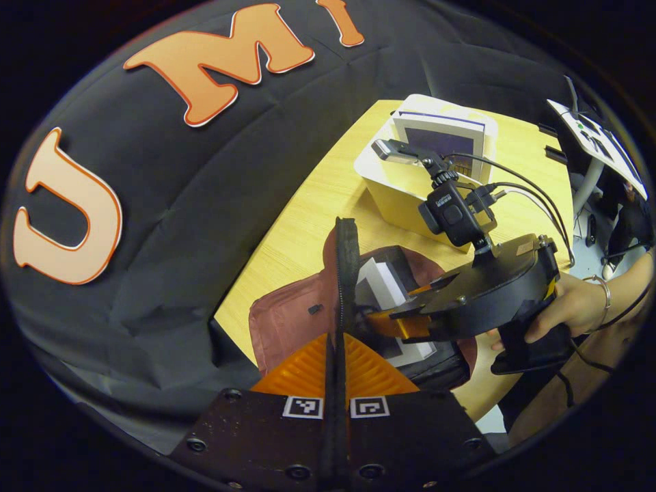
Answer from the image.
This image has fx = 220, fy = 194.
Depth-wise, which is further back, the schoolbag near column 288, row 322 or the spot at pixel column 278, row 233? The spot at pixel column 278, row 233
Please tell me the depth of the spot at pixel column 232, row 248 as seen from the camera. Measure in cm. Approx. 53.0 cm
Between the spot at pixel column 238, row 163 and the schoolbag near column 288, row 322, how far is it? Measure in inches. Approx. 15.1 in
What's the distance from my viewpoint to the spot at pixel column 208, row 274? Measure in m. Approx. 0.495 m
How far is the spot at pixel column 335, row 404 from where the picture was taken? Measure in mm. Approx. 66 mm
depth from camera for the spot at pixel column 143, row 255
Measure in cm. Approx. 32.1 cm
